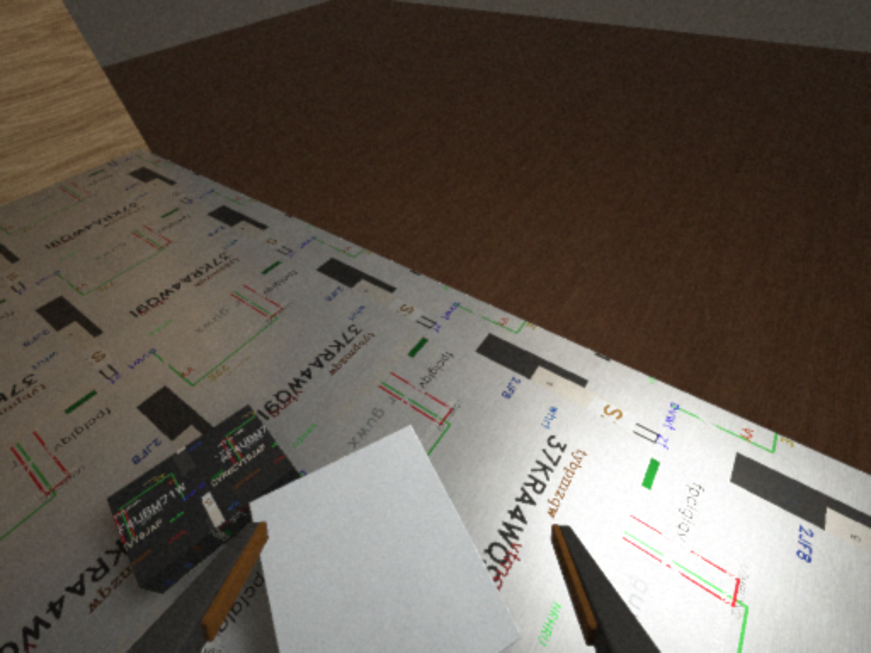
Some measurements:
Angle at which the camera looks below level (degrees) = 49
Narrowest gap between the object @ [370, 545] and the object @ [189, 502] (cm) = 1.5
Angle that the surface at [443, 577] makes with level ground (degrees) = 0
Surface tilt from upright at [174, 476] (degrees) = 90
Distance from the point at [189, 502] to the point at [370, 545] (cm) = 13.0
